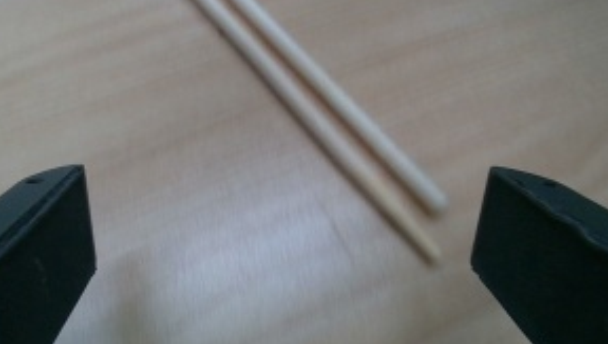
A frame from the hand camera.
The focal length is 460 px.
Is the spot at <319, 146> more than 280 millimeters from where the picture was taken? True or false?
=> False
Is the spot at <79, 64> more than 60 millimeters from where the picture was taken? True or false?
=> True
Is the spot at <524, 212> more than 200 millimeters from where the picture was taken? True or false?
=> False
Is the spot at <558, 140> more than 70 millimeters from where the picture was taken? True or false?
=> True
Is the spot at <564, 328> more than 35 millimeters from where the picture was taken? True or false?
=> True
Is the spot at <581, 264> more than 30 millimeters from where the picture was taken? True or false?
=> True
